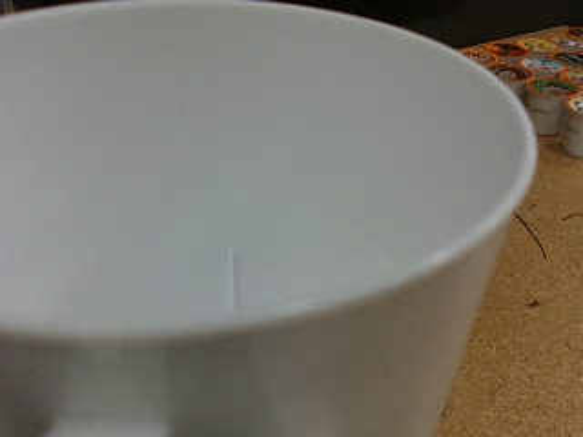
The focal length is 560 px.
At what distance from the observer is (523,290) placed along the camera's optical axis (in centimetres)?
36.0

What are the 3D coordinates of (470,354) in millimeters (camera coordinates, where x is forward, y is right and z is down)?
(315, 96, 76)

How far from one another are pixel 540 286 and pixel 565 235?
69 mm

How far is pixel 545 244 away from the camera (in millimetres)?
400

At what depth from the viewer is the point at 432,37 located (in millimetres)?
722

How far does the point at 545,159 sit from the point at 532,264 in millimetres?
162

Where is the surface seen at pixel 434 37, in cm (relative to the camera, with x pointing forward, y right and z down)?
(72.4, 17.3, -23.3)

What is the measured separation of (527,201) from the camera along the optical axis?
448 mm

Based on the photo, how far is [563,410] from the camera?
28.5 cm

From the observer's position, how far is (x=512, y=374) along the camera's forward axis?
0.304 m

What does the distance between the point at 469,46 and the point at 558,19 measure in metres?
0.206

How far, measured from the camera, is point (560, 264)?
0.383 meters

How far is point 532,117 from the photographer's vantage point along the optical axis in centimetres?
54.6

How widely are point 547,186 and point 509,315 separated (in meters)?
0.172

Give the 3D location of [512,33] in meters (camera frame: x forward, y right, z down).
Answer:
(0.819, 0.309, -0.269)

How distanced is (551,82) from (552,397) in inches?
14.32

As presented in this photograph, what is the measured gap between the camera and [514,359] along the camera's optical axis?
312mm

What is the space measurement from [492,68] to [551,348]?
35.0 centimetres
